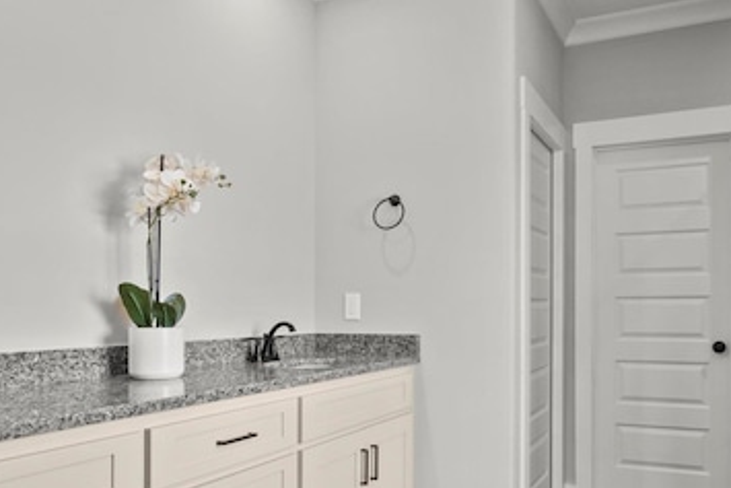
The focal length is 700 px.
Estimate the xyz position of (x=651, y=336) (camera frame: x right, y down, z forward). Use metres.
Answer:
(1.58, 0.51, 3.71)

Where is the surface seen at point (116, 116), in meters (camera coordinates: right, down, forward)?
(-0.81, -0.41, 2.37)

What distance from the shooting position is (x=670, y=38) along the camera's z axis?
12.2 ft

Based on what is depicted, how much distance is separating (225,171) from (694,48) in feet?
8.38

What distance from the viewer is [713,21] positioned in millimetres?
3600

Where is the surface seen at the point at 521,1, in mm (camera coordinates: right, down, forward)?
(706, -1081, 3125)

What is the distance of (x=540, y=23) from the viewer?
3456 mm

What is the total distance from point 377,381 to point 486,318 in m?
0.58

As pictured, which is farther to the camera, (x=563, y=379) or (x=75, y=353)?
(x=563, y=379)

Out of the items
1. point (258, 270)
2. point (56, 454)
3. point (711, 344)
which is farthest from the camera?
point (711, 344)

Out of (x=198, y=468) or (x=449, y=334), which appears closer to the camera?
(x=198, y=468)

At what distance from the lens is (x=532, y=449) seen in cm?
335

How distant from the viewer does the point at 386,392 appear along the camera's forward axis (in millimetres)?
2760

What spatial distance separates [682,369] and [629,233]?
0.79 m

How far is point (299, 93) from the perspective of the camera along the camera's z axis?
3338mm

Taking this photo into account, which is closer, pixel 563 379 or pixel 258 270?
pixel 258 270

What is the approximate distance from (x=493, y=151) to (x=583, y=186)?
1097 mm

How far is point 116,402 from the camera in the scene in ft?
5.40

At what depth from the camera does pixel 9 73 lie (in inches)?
80.8

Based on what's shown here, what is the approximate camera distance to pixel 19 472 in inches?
53.7

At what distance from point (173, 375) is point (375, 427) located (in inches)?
33.3

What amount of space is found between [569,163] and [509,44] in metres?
1.13

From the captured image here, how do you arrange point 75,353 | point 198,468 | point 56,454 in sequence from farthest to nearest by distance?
point 75,353, point 198,468, point 56,454
